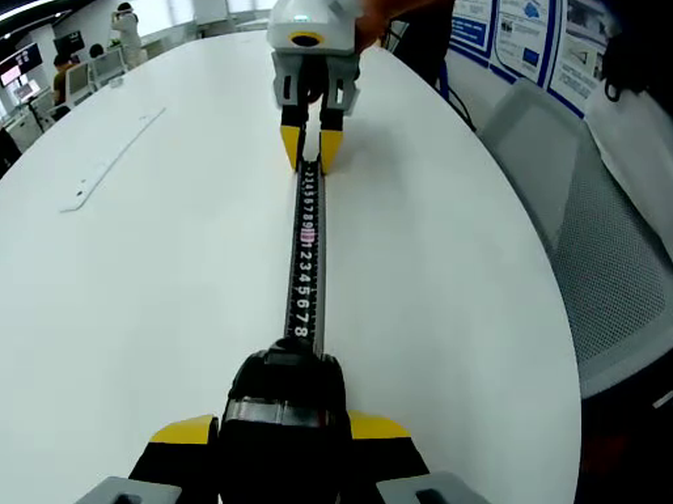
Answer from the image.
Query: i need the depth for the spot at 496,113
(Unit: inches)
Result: 16 in
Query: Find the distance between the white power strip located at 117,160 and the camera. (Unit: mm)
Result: 311 mm
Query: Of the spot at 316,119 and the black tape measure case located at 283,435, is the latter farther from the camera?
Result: no
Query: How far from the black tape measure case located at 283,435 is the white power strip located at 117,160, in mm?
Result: 443 mm
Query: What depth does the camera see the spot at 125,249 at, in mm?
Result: 211 mm
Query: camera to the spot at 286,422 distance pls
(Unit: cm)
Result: 8 cm
